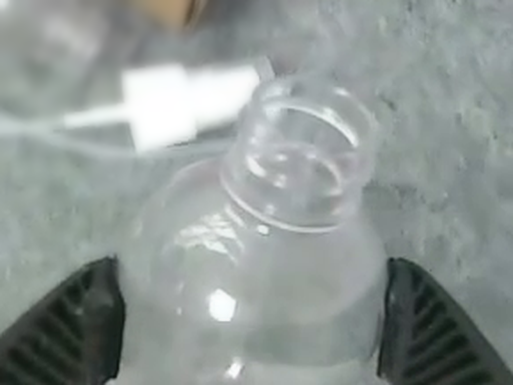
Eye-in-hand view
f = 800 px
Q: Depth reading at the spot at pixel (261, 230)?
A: 13.1 centimeters
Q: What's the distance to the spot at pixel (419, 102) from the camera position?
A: 25.6 centimeters
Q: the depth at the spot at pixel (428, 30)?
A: 26.0 centimeters
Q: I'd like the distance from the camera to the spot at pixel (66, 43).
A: 24.0 centimeters
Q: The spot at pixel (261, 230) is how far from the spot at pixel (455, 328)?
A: 3.4 centimeters
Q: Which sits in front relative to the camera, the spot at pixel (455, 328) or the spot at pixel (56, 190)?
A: The spot at pixel (455, 328)
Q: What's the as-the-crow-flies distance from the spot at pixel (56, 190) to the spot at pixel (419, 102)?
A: 11.7 centimeters
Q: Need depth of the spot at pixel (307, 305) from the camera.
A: 13.0 centimeters
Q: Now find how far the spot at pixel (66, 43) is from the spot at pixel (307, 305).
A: 14.3 centimeters
